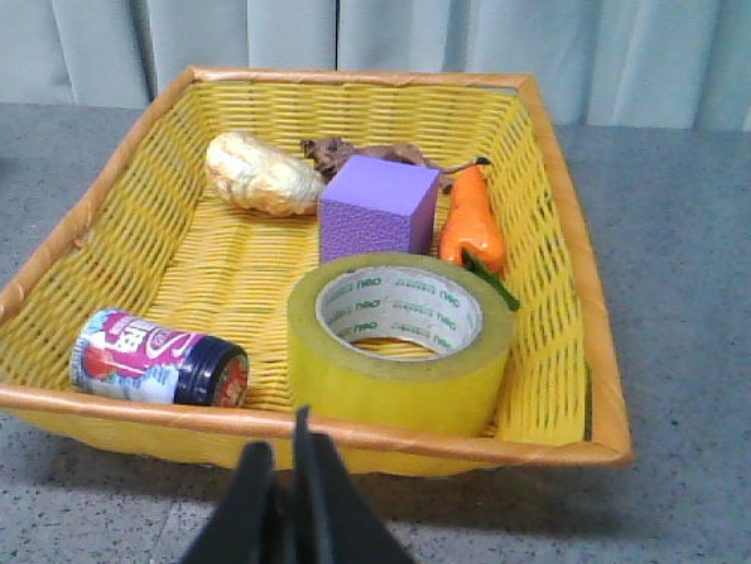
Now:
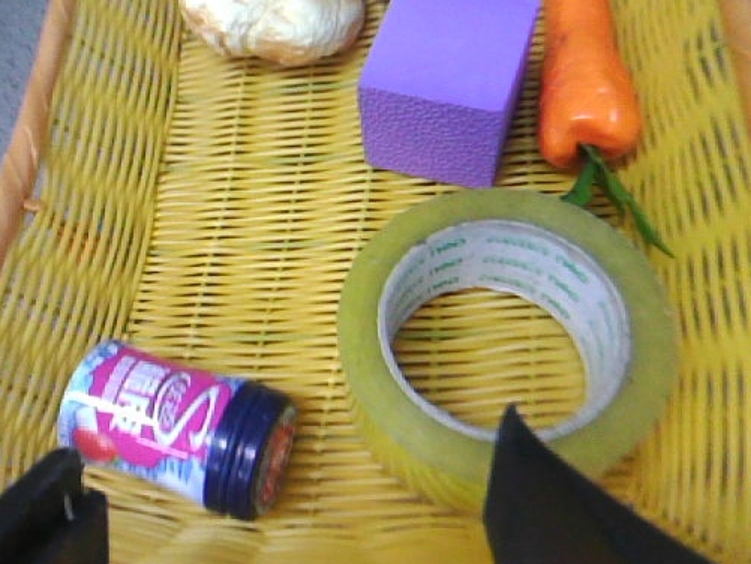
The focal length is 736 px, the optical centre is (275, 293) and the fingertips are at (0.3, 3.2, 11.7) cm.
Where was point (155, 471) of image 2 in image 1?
[140, 380]
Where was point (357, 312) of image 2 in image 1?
[302, 297]
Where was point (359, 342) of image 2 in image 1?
[301, 310]
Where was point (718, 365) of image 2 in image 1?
[546, 356]
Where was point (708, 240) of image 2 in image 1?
[542, 298]
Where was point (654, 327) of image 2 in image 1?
[499, 318]
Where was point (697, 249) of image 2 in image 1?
[536, 305]
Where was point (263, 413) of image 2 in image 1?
[222, 348]
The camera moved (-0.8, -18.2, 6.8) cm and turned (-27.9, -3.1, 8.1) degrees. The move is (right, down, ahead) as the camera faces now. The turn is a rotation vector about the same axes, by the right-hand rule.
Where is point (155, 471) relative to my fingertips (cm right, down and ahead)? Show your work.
Match in image 1: (140, 380)
Lens distortion: small
With the camera's turn undone = (140, 380) rotated by (27.9, 3.1, -8.1) degrees = (162, 27)
Disparity in y = 27 - 471 = -444 px
Pixels from centre = 27 - 293 = -266 px
Depth = (focal length · move down - pixels from centre · move ahead) / disparity = (736 · (-18.2) - (-266) · 6.8) / (-444) = (-13395.2 - (-1808.8)) / (-444) = -11586.4 / (-444) = 26.1 cm
Right of the camera = (x - centre x) · depth / focal length = (155 - 275) · 26.1 / 736 = -4.3 cm
Down from the camera = (y - centre y) · depth / focal length = (471 - 293) · 26.1 / 736 = 6.3 cm
Offset = (right, down, depth) - fingertips = (-4.3, 6.3, 26.1) - (0.3, 3.2, 11.7) = (-4.6, 3.1, 14.4) cm
Is that point where the fingertips would close? no
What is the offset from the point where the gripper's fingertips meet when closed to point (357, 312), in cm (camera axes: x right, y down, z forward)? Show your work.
Match in image 1: (302, 297)
Lens distortion: small
With the camera's turn undone = (302, 297) rotated by (27.9, 3.1, -8.1) degrees = (321, -99)
Disparity in y = -99 - 312 = -411 px
Pixels from centre = -99 - 293 = -392 px
Depth = (focal length · move down - pixels from centre · move ahead) / disparity = (736 · (-18.2) - (-392) · 6.8) / (-411) = (-13395.2 - (-2665.6)) / (-411) = -10729.6 / (-411) = 26.1 cm
Right of the camera = (x - centre x) · depth / focal length = (357 - 275) · 26.1 / 736 = 2.9 cm
Down from the camera = (y - centre y) · depth / focal length = (312 - 293) · 26.1 / 736 = 0.7 cm
Offset = (right, down, depth) - fingertips = (2.9, 0.7, 26.1) - (0.3, 3.2, 11.7) = (2.6, -2.5, 14.4) cm
Is that point where the fingertips would close? no
